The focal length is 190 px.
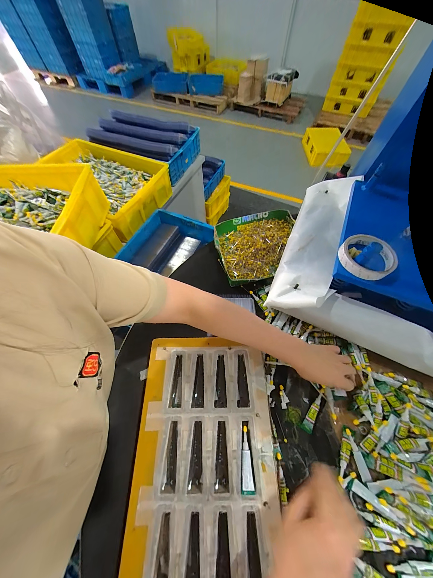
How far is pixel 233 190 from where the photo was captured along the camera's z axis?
1990 millimetres

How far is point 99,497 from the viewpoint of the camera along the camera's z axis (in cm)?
32.6

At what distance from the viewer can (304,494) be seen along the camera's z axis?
26.1 centimetres

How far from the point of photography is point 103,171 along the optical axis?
91.0 centimetres

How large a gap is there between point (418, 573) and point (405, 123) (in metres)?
0.875

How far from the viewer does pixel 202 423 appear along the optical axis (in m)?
0.333

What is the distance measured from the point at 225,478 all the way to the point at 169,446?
0.103 meters

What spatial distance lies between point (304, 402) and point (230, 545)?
23.5 cm

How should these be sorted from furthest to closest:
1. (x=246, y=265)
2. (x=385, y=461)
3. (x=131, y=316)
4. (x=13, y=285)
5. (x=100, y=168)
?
(x=100, y=168)
(x=246, y=265)
(x=385, y=461)
(x=131, y=316)
(x=13, y=285)

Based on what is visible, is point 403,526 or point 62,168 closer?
point 403,526

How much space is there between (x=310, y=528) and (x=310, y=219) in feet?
1.845

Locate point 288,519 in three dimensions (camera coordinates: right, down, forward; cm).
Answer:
(9.2, 29.5, 24.4)

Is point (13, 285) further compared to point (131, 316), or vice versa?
point (131, 316)

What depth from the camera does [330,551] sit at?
0.209m

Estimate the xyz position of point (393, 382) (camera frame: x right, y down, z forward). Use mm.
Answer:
(349, 183, 375)

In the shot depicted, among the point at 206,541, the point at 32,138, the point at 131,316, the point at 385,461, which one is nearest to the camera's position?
the point at 131,316

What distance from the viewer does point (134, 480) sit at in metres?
0.302

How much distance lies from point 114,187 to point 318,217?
83.4 centimetres

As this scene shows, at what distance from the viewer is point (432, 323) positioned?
36.3 cm

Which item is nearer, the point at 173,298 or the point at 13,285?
the point at 13,285

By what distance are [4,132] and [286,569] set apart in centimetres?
282.5

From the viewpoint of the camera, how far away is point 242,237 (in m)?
0.564

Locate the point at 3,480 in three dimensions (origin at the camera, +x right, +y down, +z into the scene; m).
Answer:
(-0.160, 0.144, 0.143)
